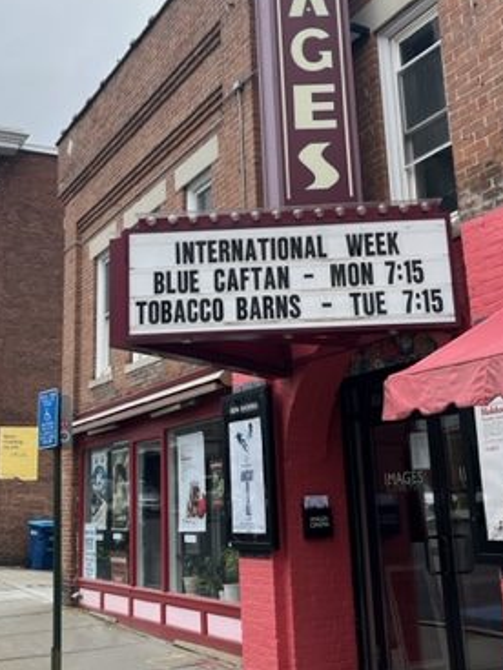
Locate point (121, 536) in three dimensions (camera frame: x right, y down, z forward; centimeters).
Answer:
(-176, 269, 1272)

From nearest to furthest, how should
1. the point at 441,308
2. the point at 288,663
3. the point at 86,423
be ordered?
the point at 441,308
the point at 288,663
the point at 86,423

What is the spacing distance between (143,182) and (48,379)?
1024cm

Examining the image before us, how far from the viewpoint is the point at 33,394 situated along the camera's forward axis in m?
21.7

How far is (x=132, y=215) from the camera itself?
12.9 meters

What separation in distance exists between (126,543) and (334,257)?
6.94 metres

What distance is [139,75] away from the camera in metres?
12.5

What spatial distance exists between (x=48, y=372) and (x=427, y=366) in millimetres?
17738

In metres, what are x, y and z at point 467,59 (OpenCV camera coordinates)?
(1.59, -2.03, 6.77)

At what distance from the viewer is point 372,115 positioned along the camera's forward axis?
26.9 feet

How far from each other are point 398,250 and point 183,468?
5.17 meters

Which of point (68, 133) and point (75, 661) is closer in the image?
point (75, 661)

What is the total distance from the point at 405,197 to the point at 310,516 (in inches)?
116

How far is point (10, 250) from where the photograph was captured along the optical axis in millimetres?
21954

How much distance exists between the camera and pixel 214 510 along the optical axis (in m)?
10.4

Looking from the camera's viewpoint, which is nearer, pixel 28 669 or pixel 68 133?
pixel 28 669

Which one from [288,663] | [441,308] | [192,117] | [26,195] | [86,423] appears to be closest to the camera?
[441,308]

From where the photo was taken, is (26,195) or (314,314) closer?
(314,314)

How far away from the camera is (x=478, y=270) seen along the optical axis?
6490 mm

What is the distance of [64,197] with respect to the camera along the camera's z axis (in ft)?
50.0

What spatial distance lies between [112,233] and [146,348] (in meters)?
6.74

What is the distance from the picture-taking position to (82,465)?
14.3 meters

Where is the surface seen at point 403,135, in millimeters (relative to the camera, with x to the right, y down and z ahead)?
(1312, -1722, 7975)
